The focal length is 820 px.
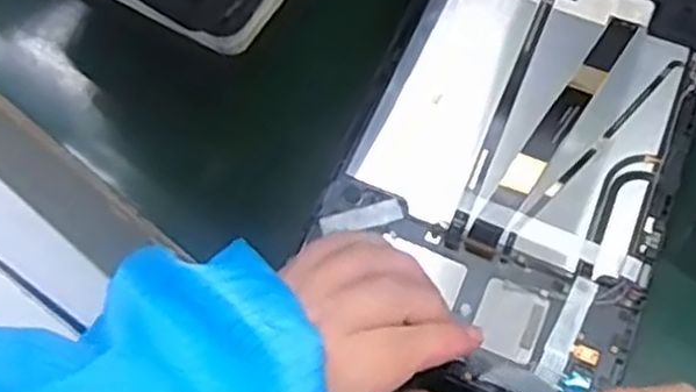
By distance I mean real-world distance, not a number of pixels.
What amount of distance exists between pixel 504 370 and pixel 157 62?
0.248m

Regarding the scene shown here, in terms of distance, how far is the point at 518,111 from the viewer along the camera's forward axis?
1.268 ft

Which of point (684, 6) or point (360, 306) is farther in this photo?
point (684, 6)

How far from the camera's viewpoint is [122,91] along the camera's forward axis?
0.449 meters

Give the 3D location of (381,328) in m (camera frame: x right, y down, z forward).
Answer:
(0.013, 0.049, 0.304)

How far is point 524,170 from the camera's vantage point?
375 mm

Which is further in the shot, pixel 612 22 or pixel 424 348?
pixel 612 22

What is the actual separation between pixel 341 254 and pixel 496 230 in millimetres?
79

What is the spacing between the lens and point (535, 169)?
0.375m

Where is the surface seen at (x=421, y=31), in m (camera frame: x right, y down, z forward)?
(0.037, -0.083, 0.410)

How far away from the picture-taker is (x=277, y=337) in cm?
28.1

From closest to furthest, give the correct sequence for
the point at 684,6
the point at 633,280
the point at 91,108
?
the point at 633,280
the point at 684,6
the point at 91,108

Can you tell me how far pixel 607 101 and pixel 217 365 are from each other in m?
0.225

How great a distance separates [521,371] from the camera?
1.107 ft

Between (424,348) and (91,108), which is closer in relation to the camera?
(424,348)

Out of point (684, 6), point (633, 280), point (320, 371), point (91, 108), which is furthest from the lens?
point (91, 108)

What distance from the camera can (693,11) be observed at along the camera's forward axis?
39.8 cm

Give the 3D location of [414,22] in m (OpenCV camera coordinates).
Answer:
(0.034, -0.088, 0.412)

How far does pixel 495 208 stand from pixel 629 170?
0.215 feet

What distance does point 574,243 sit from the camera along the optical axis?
360mm

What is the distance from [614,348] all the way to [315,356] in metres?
0.136

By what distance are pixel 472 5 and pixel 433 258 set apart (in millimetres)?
131

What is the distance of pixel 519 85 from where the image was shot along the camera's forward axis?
39.3 centimetres
